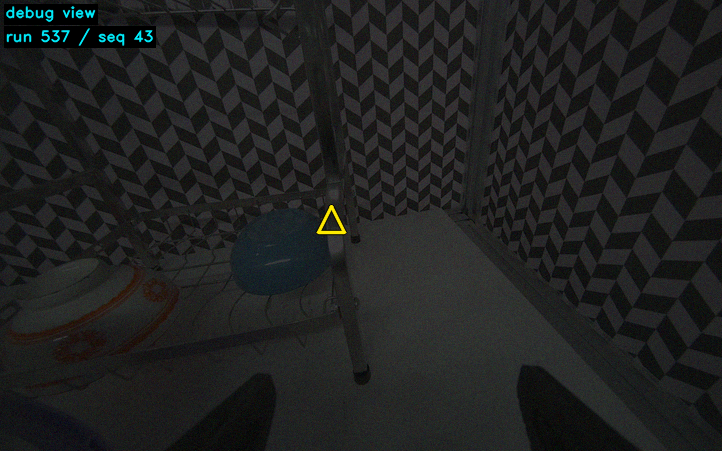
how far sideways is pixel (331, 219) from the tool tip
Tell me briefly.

Probably 3.5 centimetres left.

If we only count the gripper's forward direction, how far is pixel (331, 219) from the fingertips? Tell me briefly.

Roughly 10.0 centimetres.

